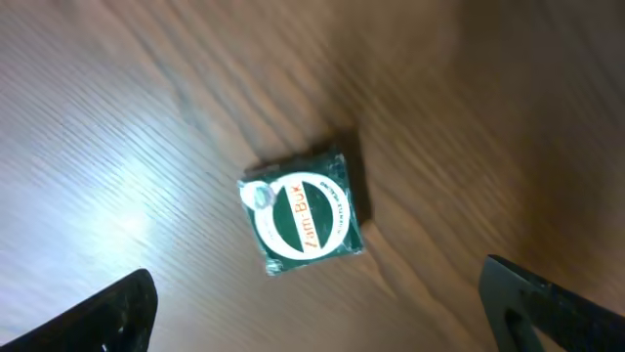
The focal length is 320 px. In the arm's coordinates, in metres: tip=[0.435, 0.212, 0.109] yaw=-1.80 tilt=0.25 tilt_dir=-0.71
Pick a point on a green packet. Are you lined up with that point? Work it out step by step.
Green packet: pixel (296, 194)
Spot straight below the gripper: (291, 203)
Error right in the picture ≈ 0.002 m
Error up in the picture ≈ 0.006 m
Picture right, in the arm's axes = (cos(yaw), sin(yaw)) = (cos(-1.80), sin(-1.80)) = (-0.227, -0.974)
Picture up, in the arm's axes = (-sin(yaw), cos(yaw)) = (0.974, -0.227)
Move = error right × picture right + error up × picture up = 0.002 × (-0.227, -0.974) + 0.006 × (0.974, -0.227) = (0.005, -0.003) m
New position = tip + move = (0.435, 0.212) + (0.005, -0.003) = (0.440, 0.209) m
Distance to move = √(0.005² + (-0.003)²) = 0.006 m
Lined up (within 0.02 m)? 0.006 < 0.02, so yes
